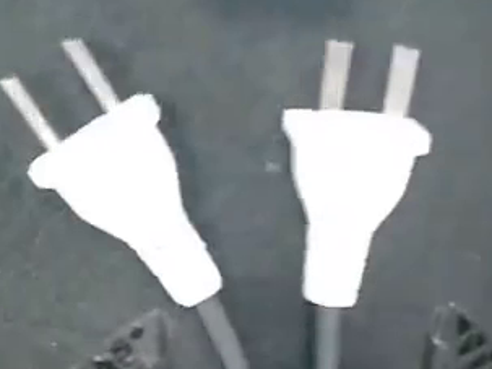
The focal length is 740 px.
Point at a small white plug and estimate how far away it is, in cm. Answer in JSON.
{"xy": [353, 156], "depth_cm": 14.0}
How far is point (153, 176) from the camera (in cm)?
13.3
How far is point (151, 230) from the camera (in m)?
0.14
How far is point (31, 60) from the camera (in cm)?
13.2
